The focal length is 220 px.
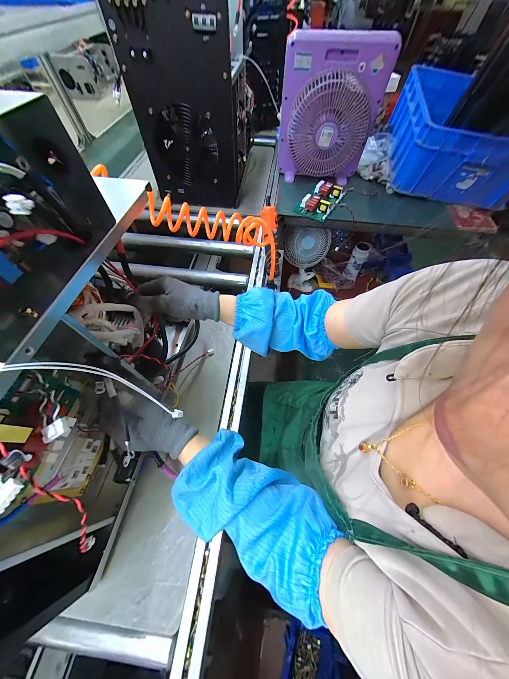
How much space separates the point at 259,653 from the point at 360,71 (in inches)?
62.55

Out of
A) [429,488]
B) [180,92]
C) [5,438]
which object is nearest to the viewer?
[429,488]

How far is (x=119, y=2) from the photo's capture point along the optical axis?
1.504 ft

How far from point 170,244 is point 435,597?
2.947ft

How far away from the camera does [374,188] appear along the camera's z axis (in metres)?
0.83

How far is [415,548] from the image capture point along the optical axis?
156 millimetres

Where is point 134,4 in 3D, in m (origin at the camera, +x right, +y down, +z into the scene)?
(-0.253, -0.702, 0.461)

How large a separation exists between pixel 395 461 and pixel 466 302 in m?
0.15

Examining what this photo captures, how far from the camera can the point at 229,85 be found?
1.820 ft

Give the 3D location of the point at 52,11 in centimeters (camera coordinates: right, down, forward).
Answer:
(-56.3, -91.3, 61.2)

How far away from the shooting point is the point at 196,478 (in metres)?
0.29

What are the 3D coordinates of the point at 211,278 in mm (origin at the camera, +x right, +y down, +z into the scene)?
(-137, -192, 695)

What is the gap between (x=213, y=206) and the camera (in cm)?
82.8

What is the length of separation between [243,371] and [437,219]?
87.2cm

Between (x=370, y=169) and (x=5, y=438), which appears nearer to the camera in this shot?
(x=5, y=438)

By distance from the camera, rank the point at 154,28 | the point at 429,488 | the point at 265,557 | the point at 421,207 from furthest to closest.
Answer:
the point at 421,207 > the point at 154,28 > the point at 265,557 > the point at 429,488

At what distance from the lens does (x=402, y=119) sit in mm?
898

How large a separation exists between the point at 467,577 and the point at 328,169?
1.03 metres

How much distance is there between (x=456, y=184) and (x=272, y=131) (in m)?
0.88

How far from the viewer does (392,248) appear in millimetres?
1155

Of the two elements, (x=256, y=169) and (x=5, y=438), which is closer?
(x=5, y=438)

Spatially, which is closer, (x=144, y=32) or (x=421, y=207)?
(x=144, y=32)

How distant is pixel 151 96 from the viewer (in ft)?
1.95
